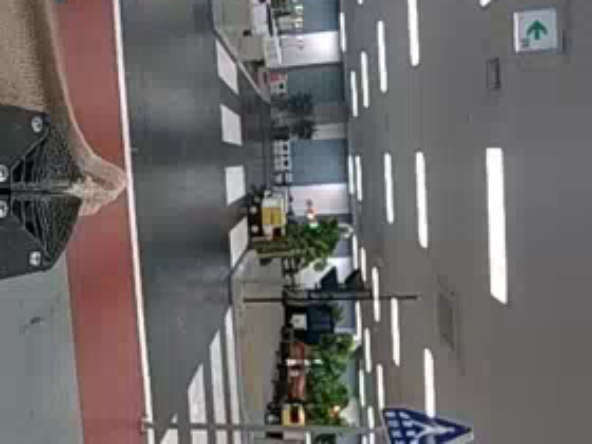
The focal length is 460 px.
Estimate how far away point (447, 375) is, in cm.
537.2
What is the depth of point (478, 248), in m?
4.183
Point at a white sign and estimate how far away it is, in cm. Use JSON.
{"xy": [535, 30], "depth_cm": 262.2}
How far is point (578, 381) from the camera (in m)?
2.697
